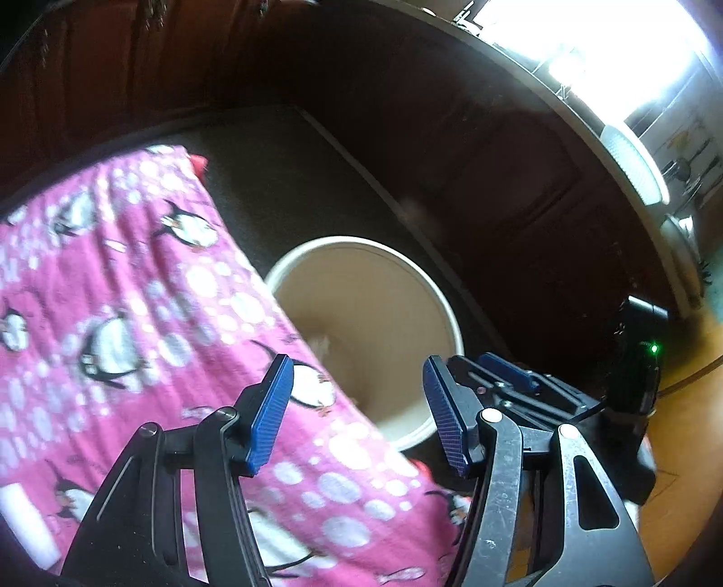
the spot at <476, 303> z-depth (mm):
1033
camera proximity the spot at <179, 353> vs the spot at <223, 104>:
spot at <179, 353>
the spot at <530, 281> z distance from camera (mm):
828
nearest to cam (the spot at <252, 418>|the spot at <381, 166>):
spot at <252, 418>
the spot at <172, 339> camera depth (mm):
143
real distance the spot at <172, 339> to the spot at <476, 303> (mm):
1065
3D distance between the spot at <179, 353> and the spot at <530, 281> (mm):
984
